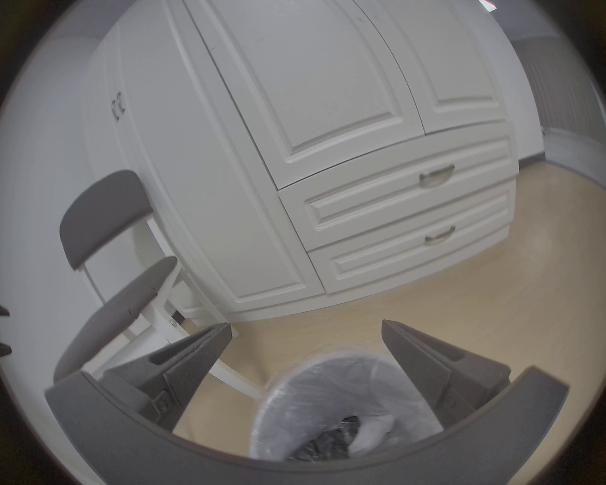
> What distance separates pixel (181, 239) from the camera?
approx. 49.7 centimetres
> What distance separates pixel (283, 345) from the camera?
approx. 51.4 centimetres
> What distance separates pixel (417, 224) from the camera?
approx. 40.0 centimetres
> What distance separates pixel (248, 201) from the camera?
approx. 41.7 centimetres
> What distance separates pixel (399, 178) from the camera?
approx. 34.2 centimetres
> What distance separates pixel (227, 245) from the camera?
approx. 48.9 centimetres
